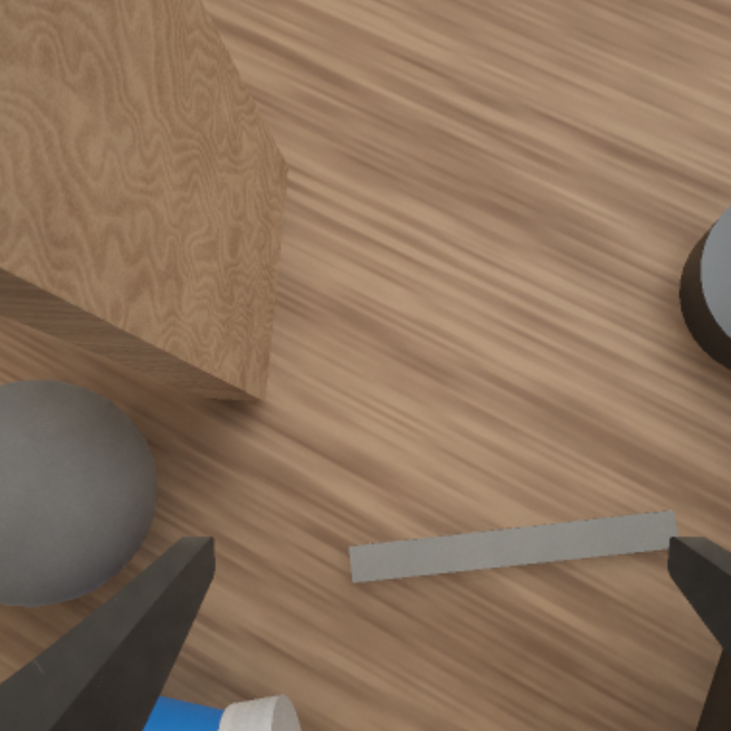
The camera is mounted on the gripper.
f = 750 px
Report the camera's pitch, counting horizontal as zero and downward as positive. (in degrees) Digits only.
77
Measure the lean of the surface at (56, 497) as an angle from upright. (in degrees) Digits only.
54
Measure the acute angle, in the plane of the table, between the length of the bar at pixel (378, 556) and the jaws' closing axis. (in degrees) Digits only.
7
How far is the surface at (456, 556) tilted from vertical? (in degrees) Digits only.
90
